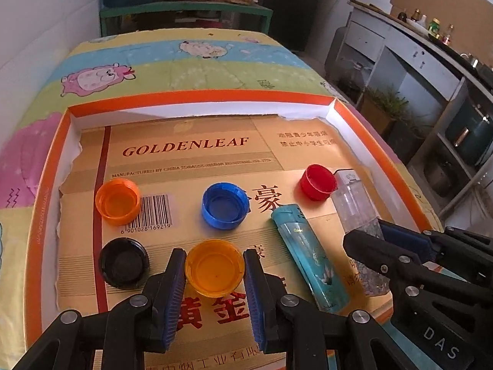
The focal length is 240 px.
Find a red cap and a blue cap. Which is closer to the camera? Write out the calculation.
Red cap: at (318, 181), depth ≈ 18.6 cm
Blue cap: at (224, 206), depth ≈ 16.1 cm
Comparison: 16.1 < 18.6
Closer: blue cap
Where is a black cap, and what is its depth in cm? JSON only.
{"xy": [123, 263], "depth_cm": 12.2}
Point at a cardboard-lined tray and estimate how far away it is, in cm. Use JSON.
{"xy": [44, 200], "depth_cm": 12.8}
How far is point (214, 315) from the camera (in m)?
0.124
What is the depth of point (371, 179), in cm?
20.9
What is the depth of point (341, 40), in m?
1.229
